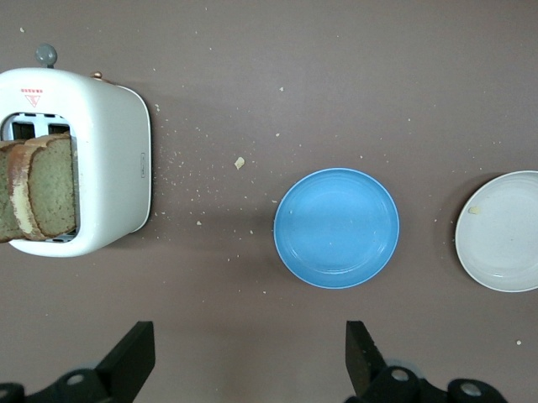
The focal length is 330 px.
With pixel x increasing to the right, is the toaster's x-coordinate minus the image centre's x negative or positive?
negative
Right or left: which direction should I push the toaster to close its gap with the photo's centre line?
right
